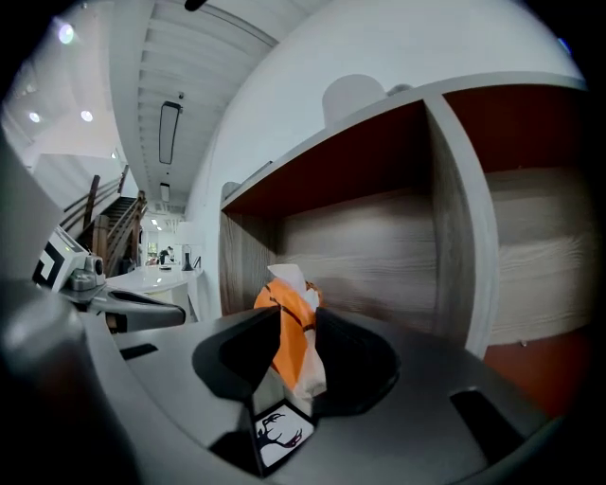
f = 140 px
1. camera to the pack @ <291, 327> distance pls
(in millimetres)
roughly 121mm
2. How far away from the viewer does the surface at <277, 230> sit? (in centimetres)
roughly 33.6cm
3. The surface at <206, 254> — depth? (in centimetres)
roughly 91.0cm
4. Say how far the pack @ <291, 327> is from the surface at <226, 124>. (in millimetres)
roughly 1481mm
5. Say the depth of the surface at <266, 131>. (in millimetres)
roughly 421mm
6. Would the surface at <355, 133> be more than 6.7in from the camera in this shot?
no
